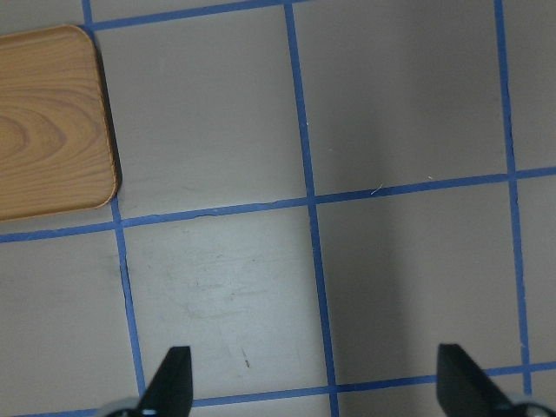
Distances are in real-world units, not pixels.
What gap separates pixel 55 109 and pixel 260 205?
276 mm

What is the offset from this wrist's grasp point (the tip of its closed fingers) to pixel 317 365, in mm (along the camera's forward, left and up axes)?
(344, -33, -139)

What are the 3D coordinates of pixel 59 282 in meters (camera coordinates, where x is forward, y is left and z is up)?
(0.507, 0.281, -0.095)

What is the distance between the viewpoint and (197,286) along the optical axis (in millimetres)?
502

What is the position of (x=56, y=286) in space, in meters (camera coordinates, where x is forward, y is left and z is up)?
(0.507, 0.286, -0.099)

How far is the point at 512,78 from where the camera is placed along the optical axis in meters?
0.47

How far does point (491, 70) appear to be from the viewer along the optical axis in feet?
1.55

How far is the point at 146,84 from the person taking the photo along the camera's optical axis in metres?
0.49

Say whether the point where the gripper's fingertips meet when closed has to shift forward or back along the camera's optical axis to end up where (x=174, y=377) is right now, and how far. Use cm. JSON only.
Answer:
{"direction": "back", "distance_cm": 3.6}

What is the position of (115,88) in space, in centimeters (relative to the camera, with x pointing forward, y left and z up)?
(48.8, 20.1, 14.5)

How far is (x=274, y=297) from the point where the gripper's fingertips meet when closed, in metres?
0.34

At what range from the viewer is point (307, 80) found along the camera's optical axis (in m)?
0.48

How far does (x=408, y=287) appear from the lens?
49.4 centimetres

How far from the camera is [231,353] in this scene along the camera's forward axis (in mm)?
506

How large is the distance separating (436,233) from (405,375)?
7.19 inches

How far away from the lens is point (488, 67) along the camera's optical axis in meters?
0.47

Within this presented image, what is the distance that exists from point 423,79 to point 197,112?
10.73 inches

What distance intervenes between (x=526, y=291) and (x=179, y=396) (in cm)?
49.2

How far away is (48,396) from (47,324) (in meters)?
0.10

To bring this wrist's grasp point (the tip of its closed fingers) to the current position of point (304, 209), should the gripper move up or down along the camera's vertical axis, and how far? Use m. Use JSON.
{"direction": "up", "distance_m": 0.056}

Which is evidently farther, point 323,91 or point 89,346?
point 89,346

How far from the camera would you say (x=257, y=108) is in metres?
0.48

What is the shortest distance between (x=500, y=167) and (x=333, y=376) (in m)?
0.33
